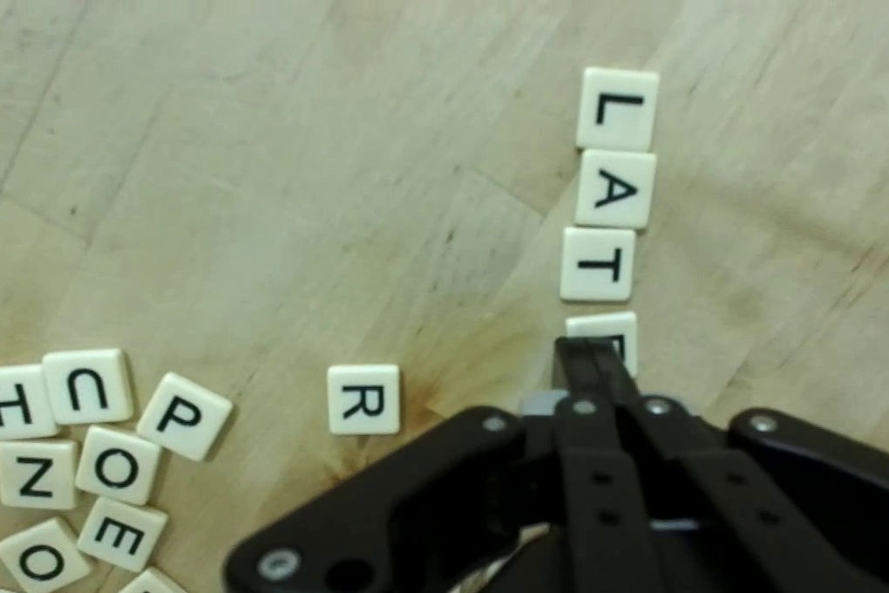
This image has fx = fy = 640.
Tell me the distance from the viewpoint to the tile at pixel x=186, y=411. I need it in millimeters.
roughly 167 mm

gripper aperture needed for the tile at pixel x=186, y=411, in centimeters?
roughly 1.9 cm

